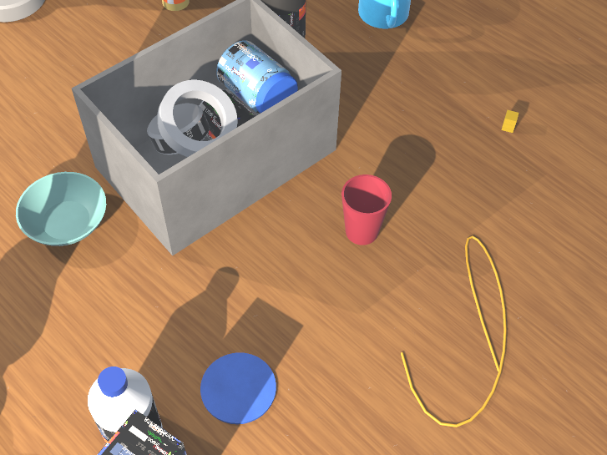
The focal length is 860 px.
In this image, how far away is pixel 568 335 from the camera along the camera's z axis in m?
1.133

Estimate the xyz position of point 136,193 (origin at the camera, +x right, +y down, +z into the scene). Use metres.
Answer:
(-0.226, -0.046, 1.163)

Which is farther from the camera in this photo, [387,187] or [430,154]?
[430,154]

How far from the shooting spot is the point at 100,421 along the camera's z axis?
941mm

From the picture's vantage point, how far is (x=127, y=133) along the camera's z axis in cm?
126.1

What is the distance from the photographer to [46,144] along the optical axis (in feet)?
4.264

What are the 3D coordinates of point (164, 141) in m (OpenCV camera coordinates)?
(-0.194, -0.120, 1.197)

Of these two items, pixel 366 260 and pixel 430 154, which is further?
pixel 430 154

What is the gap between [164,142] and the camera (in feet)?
3.929

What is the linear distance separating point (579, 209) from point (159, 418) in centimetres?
66.6

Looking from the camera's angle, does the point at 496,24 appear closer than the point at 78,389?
No

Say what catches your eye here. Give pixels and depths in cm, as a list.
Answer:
- jar (255, 76): 121.9 cm
- cup (365, 200): 120.0 cm

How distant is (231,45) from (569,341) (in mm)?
629

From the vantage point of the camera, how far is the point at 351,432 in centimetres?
105.4

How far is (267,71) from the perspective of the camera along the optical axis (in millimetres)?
1217

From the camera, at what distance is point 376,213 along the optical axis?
112.9 cm

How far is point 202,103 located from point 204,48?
79 millimetres

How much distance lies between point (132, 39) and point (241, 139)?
0.425 m
